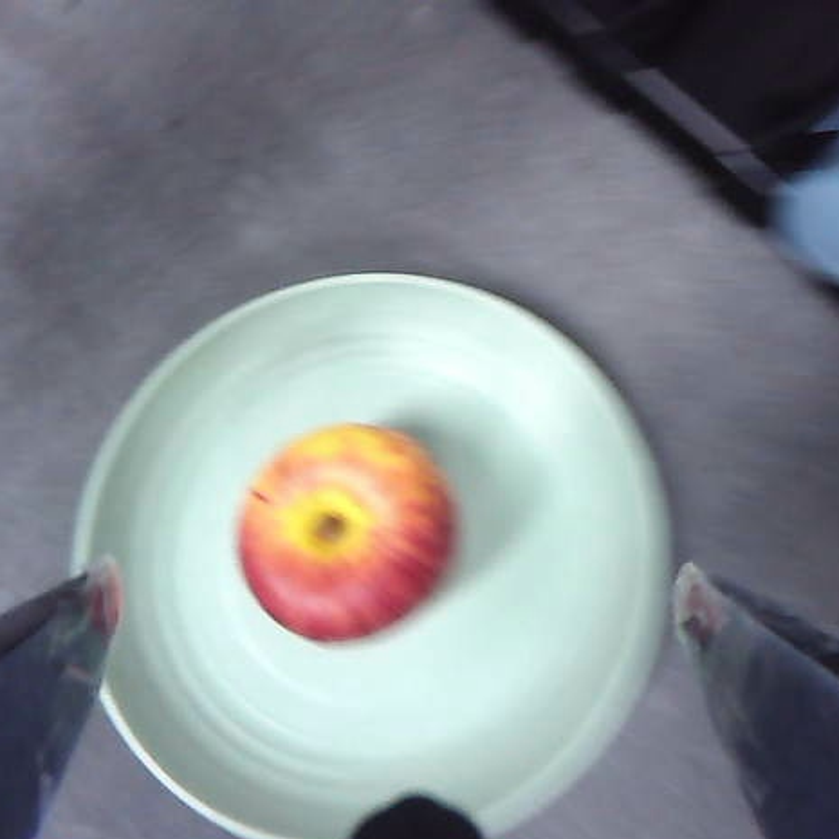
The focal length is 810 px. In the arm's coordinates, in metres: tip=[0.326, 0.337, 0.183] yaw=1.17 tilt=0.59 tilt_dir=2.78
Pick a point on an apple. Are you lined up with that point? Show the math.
Apple: at (347, 515)
Going straight down, the gripper lands at: (410, 599)
Error right in the picture ≈ -0.018 m
Error up in the picture ≈ 0.024 m
Picture right, in the arm's axes = (cos(yaw), sin(yaw)) = (cos(1.17), sin(1.17)) = (0.390, 0.921)
Picture up, in the arm's axes = (-sin(yaw), cos(yaw)) = (-0.921, 0.390)
Move = error right × picture right + error up × picture up = -0.018 × (0.390, 0.921) + 0.024 × (-0.921, 0.390) = (-0.029, -0.007) m
Goal = tip + move = (0.326, 0.337) + (-0.029, -0.007) = (0.297, 0.330) m
Length of the move = √((-0.029)² + (-0.007)²) = 0.030 m
Lined up (within 0.02 m)? 0.030 ≥ 0.02, so no
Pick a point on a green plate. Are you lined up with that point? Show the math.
Green plate: at (480, 704)
Going straight down, the gripper lands at: (410, 599)
Error right in the picture ≈ 0.024 m
Error up in the picture ≈ -0.034 m
Picture right, in the arm's axes = (cos(yaw), sin(yaw)) = (cos(1.17), sin(1.17)) = (0.390, 0.921)
Picture up, in the arm's axes = (-sin(yaw), cos(yaw)) = (-0.921, 0.390)
Move = error right × picture right + error up × picture up = 0.024 × (0.390, 0.921) + (-0.034) × (-0.921, 0.390) = (0.041, 0.009) m
Goal = tip + move = (0.326, 0.337) + (0.041, 0.009) = (0.367, 0.346) m
Length of the move = √(0.041² + 0.009²) = 0.042 m
Lined up (within 0.02 m)? 0.042 ≥ 0.02, so no
